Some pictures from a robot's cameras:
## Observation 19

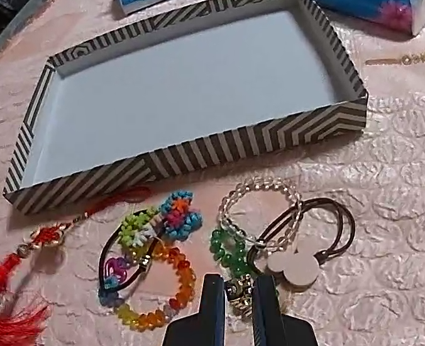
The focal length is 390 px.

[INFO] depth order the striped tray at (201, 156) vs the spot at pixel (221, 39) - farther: spot at pixel (221, 39)
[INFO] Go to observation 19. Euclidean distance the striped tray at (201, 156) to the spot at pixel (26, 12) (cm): 69.1
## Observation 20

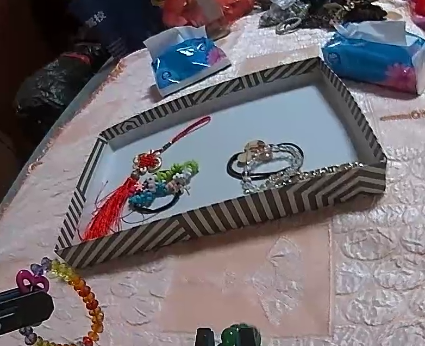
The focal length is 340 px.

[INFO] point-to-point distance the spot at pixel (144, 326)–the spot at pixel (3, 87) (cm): 124.2
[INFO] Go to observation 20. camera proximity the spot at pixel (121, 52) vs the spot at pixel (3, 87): spot at pixel (121, 52)
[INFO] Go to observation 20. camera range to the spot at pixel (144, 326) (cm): 25.4
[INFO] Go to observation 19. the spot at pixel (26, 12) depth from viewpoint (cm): 74.5
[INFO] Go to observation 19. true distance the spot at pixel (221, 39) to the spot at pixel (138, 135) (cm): 15.6
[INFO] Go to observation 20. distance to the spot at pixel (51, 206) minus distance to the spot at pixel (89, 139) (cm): -11.5
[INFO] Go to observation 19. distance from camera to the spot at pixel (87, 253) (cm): 30.5
